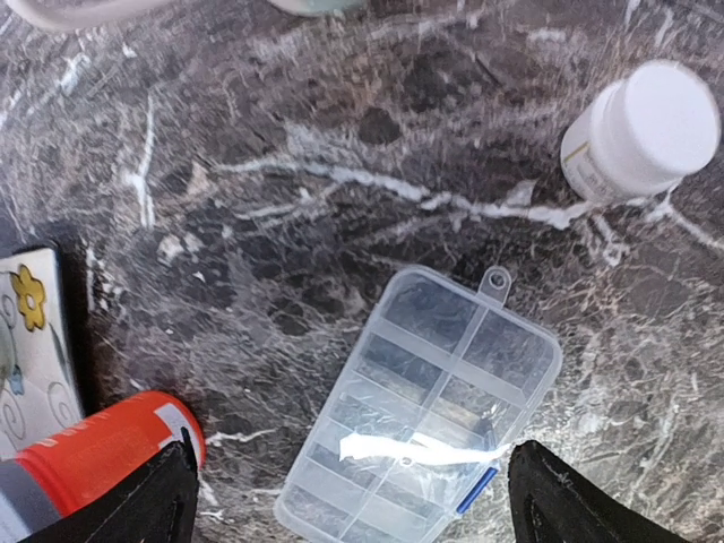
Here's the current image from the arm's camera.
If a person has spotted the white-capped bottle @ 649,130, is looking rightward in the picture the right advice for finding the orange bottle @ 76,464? No
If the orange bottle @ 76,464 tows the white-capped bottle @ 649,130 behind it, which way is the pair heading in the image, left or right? Left
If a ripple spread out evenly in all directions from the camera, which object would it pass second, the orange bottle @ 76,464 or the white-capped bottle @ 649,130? The orange bottle
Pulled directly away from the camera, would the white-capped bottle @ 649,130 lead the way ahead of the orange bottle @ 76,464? No
